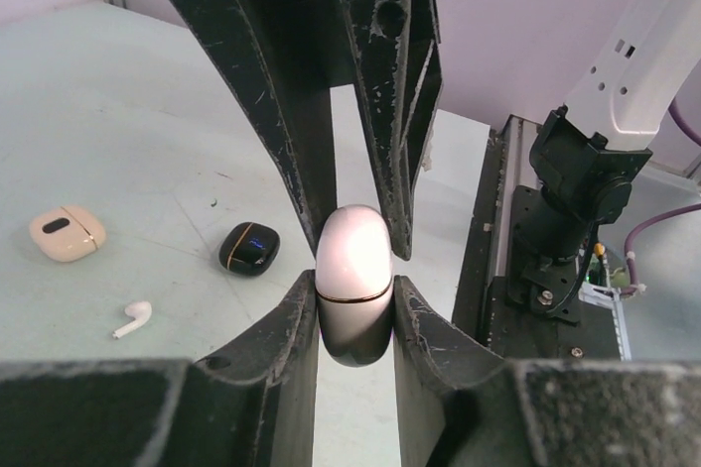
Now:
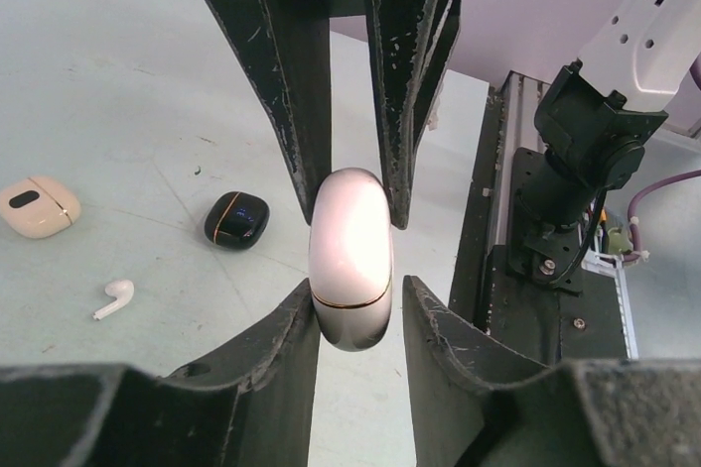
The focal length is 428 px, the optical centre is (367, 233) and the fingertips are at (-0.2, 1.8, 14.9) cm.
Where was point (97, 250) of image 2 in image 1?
[119, 274]
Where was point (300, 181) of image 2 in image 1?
[305, 220]
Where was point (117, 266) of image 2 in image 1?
[137, 289]
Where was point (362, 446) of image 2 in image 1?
[364, 466]
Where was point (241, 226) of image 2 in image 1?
[253, 254]
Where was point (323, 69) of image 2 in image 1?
[325, 128]
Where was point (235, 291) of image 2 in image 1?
[246, 314]
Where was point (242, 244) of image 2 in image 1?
[254, 271]
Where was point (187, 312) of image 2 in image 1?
[200, 333]
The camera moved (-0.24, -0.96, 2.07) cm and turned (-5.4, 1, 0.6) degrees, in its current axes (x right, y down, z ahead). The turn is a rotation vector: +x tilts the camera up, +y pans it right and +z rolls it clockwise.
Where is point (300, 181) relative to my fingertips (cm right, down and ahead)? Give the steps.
Same point in image 1: (305, 220)
Lens distortion: small
Without the rotation = (305, 220) rotated by (5.4, -1, -0.6) degrees = (297, 180)
Disparity in x = 297 − 300 = -3 px, too small to triangulate
Depth ≈ 13.2 cm
Right of the camera = (x − centre x) × depth / focal length = (300 − 367) × 13.2 / 428 = -2.1 cm
Down from the camera = (y − centre y) × depth / focal length = (181 − 233) × 13.2 / 428 = -1.6 cm
Offset = (right, down, depth) − fingertips = (-2.1, -1.6, 13.2) − (-0.2, 1.8, 14.9) = (-1.9, -3.4, -1.7) cm
If I closed now, would that point be between the fingertips? no
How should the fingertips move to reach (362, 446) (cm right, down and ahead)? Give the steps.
Same point in image 1: (364, 466)
Lens distortion: small
Without the rotation = (364, 466) rotated by (5.4, -1, -0.6) degrees = (359, 416)
Disparity in y = 416 − 446 = -30 px
Pixels from centre = 416 − 233 = 183 px
Depth = (focal length × move down − pixels from centre × move ahead) / disparity = (428 × (-0.96) − 183 × 2.07) / (-30) = (-410.88 − 378.81) / (-30) = -789.69 / (-30) = 26.3 cm
Right of the camera = (x − centre x) × depth / focal length = (362 − 367) × 26.3 / 428 = -0.3 cm
Down from the camera = (y − centre y) × depth / focal length = (446 − 233) × 26.3 / 428 = 13.1 cm
Offset = (right, down, depth) − fingertips = (-0.3, 13.1, 26.3) − (-0.2, 1.8, 14.9) = (-0.1, 11.3, 11.4) cm
If I closed now, would that point be between the fingertips? no
